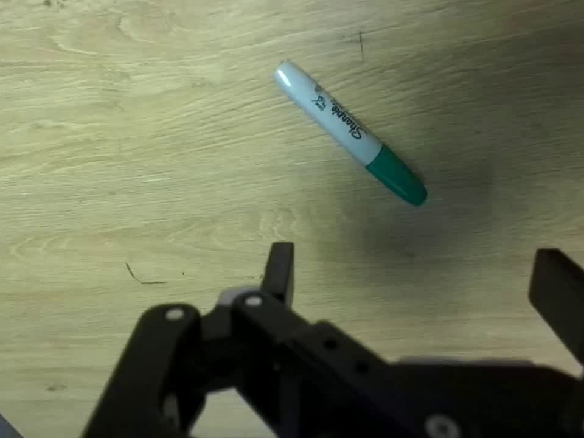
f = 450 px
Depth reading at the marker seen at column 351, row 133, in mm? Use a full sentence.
As far as I can tell, the marker seen at column 351, row 133 is 297 mm from the camera.

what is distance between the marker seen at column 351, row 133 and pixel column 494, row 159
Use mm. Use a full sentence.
The real-world distance between the marker seen at column 351, row 133 and pixel column 494, row 159 is approximately 105 mm.

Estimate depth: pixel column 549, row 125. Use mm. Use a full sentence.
Pixel column 549, row 125 appears at a camera distance of 288 mm.

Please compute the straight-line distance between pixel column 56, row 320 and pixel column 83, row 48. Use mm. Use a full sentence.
The 3D distance between pixel column 56, row 320 and pixel column 83, row 48 comes to 296 mm.

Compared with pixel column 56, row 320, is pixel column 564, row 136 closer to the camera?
Yes

